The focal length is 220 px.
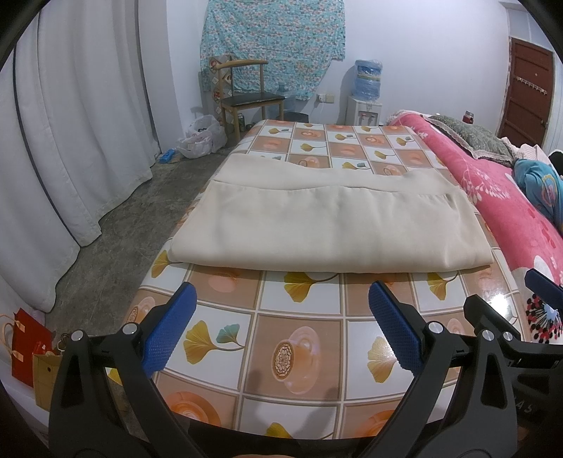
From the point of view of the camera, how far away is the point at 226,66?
129.9 centimetres

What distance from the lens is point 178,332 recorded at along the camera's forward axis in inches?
3.26

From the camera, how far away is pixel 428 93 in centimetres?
154.5

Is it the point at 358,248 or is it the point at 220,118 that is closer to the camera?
the point at 358,248

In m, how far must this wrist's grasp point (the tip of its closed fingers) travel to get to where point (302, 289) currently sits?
0.135

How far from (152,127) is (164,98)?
1.015ft

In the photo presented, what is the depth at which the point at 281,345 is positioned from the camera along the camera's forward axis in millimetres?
207

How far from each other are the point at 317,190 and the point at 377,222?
4.15 inches

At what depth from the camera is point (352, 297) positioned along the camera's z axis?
245 millimetres

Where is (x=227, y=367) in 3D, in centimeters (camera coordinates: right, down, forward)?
(-5.7, 15.0, 18.7)

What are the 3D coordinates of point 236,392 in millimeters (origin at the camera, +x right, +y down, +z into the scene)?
(-47, 169, 168)

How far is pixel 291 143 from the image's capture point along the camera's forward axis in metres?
0.561

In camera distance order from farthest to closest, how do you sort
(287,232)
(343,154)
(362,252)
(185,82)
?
(185,82), (343,154), (287,232), (362,252)

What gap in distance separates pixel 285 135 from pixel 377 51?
5.832ft

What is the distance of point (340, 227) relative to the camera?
0.875ft

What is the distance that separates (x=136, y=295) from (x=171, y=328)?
9.63 inches

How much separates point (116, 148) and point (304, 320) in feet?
4.867

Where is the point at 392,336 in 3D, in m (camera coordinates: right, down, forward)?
(0.048, 0.049, 0.078)

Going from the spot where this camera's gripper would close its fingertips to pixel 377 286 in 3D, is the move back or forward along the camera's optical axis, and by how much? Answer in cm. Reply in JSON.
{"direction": "back", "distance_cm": 3.1}

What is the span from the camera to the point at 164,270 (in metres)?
0.271

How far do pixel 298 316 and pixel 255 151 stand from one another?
413mm

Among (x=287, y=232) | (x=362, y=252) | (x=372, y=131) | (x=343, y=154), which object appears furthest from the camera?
(x=372, y=131)

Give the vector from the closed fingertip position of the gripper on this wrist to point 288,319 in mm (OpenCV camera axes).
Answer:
(7, 71, 98)

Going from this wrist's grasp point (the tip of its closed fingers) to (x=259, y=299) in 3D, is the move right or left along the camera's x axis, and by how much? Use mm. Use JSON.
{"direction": "left", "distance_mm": 28}

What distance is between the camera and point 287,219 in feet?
0.994

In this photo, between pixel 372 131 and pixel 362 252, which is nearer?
pixel 362 252

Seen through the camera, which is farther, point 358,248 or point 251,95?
point 251,95
